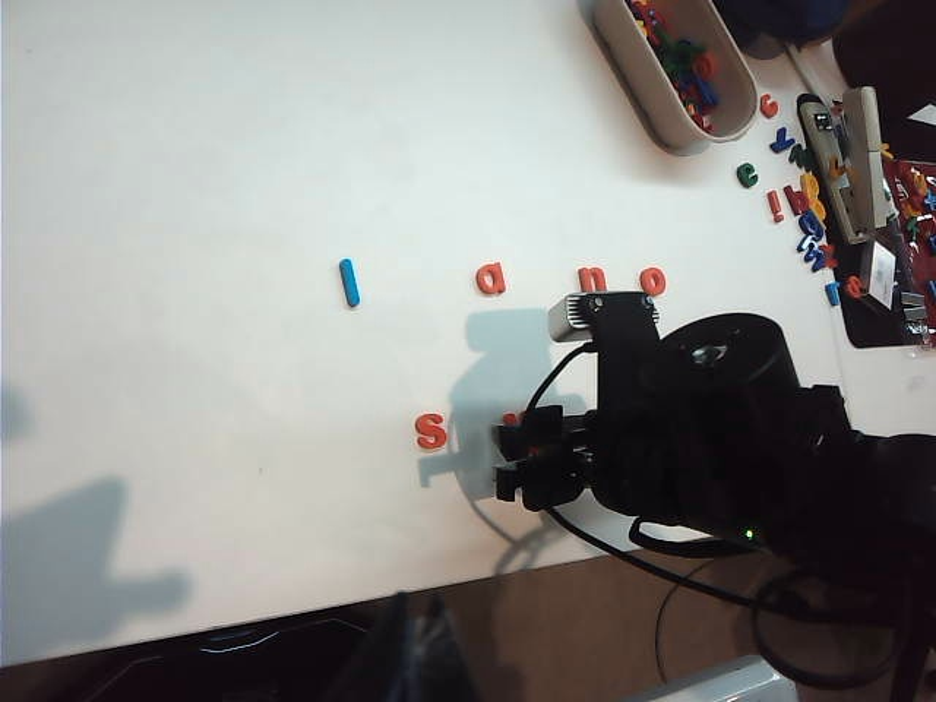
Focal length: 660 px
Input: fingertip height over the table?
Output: Roughly 12.6 inches.
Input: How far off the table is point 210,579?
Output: Roughly 0.0 inches.
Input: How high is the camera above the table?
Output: Roughly 16.2 inches.
